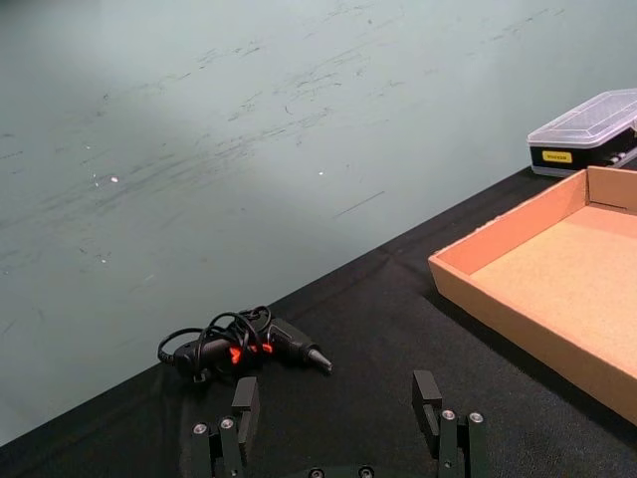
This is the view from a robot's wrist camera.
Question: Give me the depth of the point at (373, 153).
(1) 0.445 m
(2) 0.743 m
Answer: 2

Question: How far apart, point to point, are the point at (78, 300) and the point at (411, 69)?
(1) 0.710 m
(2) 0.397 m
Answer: 1

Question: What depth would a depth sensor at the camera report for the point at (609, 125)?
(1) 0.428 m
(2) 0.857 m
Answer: 1

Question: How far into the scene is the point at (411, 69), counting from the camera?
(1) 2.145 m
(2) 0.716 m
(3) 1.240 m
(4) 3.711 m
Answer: 2

